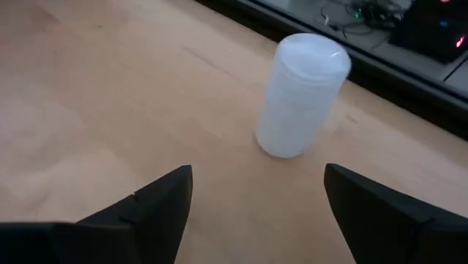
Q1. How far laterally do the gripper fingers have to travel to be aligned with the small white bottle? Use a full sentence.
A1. The sideways correction needed to align the end effector with the small white bottle is 1.7 cm right.

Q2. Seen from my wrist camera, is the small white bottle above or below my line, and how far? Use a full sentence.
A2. In the end effector frame, the vertical misalignment between the approach axis and the small white bottle is 3.6 cm up.

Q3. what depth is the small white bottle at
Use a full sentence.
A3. The small white bottle has a depth from the camera of 10.0 cm.

